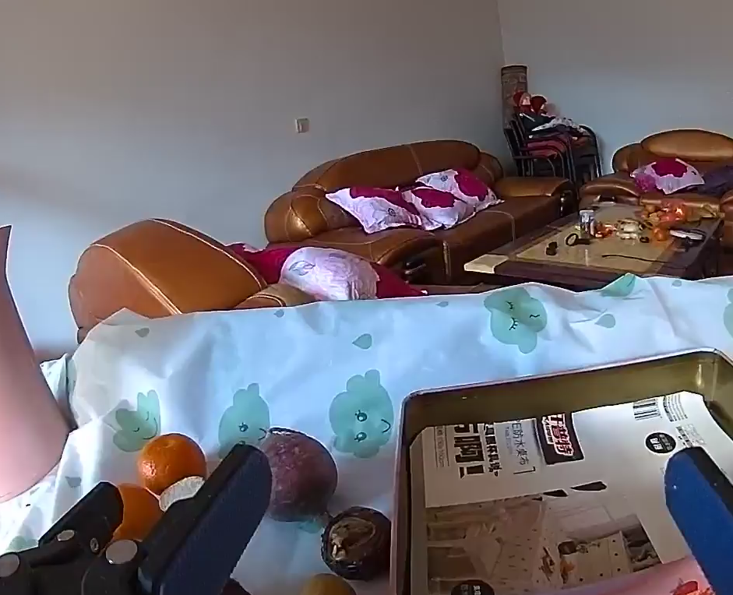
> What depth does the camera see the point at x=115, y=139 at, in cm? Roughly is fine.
About 208 centimetres from the camera.
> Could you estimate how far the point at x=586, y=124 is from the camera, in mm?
Around 3921 millimetres.
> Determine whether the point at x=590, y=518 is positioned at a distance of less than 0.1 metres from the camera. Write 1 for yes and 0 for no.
0
